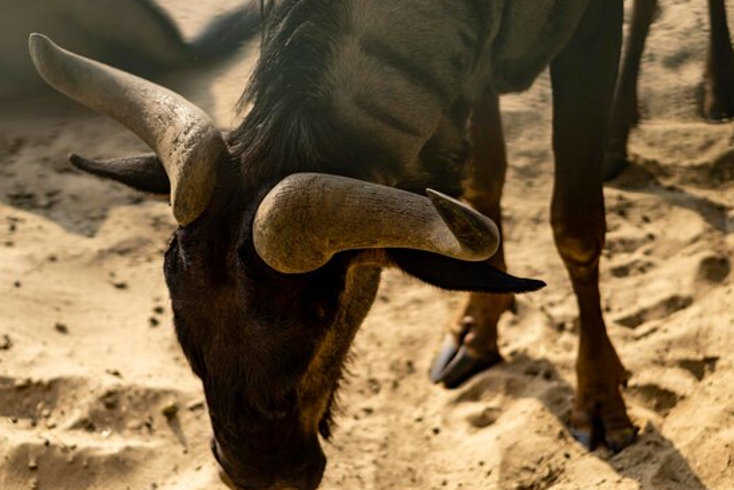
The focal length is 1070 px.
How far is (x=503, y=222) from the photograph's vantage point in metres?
6.05

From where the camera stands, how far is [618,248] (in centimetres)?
571

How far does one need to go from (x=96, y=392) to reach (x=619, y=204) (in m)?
3.09

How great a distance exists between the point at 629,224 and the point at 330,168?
124 inches

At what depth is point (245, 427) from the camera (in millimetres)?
3217

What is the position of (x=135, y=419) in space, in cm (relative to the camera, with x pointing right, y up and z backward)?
(-101, -76, -465)

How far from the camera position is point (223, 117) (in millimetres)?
7039

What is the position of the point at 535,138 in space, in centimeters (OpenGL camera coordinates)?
(107, 67, -678)

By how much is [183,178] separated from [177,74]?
5.00 meters

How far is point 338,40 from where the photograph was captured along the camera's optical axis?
132 inches

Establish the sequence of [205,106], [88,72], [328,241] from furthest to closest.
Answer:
[205,106] > [88,72] > [328,241]

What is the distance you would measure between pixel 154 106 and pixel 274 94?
1.29ft

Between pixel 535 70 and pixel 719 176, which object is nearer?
pixel 535 70

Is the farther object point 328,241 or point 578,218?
point 578,218

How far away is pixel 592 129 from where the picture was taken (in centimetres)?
441

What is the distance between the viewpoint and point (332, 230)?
2.93 m

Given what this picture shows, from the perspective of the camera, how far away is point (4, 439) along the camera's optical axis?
4.37 meters

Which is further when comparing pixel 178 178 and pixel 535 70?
pixel 535 70

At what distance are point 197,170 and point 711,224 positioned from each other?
3533 mm

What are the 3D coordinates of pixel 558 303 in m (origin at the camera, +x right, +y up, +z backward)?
(0.97, -0.29, -5.41)

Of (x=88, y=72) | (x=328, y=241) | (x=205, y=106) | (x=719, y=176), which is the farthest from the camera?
(x=205, y=106)

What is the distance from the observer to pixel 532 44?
4143mm

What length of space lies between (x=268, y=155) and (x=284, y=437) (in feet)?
2.85
